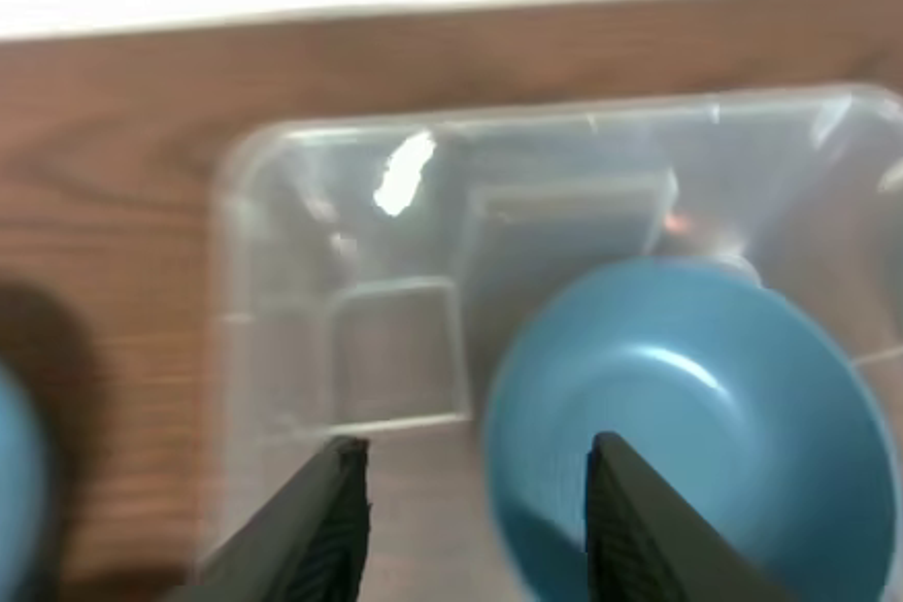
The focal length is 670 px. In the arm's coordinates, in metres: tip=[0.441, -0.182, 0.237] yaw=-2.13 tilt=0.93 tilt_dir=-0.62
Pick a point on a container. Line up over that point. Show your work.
Container: pixel (322, 242)
Going straight down, the gripper lands at: (411, 539)
Error right in the picture ≈ -0.047 m
Error up in the picture ≈ 0.120 m
Picture right, in the arm's axes = (cos(yaw), sin(yaw)) = (cos(-2.13), sin(-2.13)) = (-0.531, -0.848)
Picture up, in the arm's axes = (-sin(yaw), cos(yaw)) = (0.848, -0.531)
Move = error right * picture right + error up * picture up = -0.047 * (-0.531, -0.848) + 0.120 * (0.848, -0.531) = (0.127, -0.024) m
New position = tip + move = (0.441, -0.182) + (0.127, -0.024) = (0.568, -0.206) m
Distance to move = sqrt(0.127^2 + (-0.024)^2) = 0.129 m
Lined up to begin with (within 0.02 m)? 0.129 >= 0.02, so no
